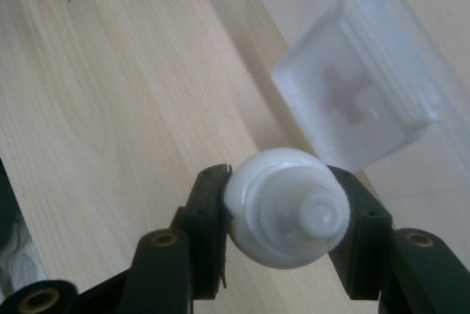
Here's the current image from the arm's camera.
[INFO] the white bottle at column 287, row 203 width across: 3.1 centimetres
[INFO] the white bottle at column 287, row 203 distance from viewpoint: 7.1 centimetres
